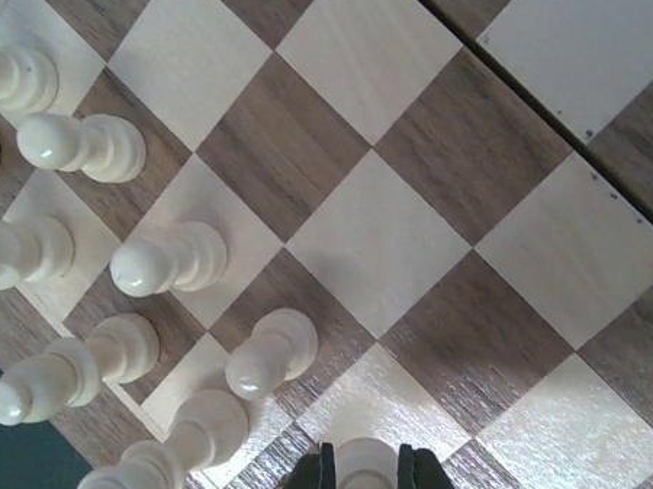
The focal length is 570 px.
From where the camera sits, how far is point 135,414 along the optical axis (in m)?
0.146

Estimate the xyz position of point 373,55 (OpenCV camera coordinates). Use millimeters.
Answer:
(10, -39, 121)

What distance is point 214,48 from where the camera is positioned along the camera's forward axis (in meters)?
0.130

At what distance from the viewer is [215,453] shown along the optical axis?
4.92 inches

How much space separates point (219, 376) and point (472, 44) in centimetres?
9.4

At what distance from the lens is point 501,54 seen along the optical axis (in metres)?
0.114

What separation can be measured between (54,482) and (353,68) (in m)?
0.165

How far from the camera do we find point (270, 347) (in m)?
0.112

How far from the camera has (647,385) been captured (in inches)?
4.37

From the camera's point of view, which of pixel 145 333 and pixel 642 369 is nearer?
pixel 642 369

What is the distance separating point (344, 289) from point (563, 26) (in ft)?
0.226

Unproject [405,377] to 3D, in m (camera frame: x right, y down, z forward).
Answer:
(0.018, 0.030, 0.125)

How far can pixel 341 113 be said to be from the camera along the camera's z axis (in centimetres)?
12.4

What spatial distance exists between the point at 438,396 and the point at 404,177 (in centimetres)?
4.9

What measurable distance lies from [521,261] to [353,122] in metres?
0.046

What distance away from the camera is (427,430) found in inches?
4.92

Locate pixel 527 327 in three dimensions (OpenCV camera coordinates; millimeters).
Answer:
(42, 17, 117)

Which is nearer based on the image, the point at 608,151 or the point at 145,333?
the point at 608,151

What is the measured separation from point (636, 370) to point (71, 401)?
117 mm

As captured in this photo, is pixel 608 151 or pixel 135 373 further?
pixel 135 373

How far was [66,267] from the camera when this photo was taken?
0.144 meters
